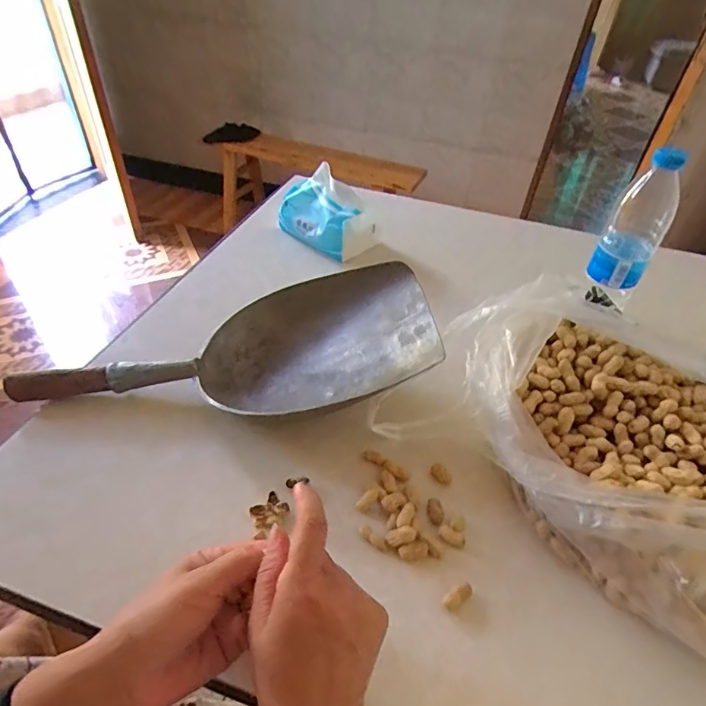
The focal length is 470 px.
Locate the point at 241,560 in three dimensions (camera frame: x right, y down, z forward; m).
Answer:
(-0.071, 0.132, 0.298)

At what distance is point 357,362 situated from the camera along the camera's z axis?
19.47 inches

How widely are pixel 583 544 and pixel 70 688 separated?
0.357 m

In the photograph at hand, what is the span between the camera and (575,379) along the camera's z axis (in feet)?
1.451

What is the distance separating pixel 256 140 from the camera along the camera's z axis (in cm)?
183.7

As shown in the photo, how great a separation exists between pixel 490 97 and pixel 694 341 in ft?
4.220

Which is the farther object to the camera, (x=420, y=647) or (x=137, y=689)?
(x=420, y=647)

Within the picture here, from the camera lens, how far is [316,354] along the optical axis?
519 millimetres

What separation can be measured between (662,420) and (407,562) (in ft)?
0.845

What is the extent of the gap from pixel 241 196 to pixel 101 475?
1810mm

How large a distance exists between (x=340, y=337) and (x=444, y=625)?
0.964ft

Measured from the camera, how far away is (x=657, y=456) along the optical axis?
406mm

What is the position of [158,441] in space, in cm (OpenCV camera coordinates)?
(-18.5, 8.4, 44.7)

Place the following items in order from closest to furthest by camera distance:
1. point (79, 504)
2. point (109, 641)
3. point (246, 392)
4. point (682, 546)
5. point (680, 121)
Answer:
point (109, 641) → point (682, 546) → point (79, 504) → point (246, 392) → point (680, 121)

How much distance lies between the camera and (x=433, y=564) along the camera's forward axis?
1.249ft

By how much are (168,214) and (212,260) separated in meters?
1.683

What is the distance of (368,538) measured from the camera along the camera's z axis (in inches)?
15.33

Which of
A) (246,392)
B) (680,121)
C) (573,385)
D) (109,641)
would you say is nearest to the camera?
(109,641)

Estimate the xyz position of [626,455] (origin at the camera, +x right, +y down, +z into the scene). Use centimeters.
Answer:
(24.0, 9.0, 41.2)

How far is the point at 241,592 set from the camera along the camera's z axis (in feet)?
1.053

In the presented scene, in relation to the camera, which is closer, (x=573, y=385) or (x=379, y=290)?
(x=573, y=385)

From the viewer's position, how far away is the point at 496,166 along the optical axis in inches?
69.16
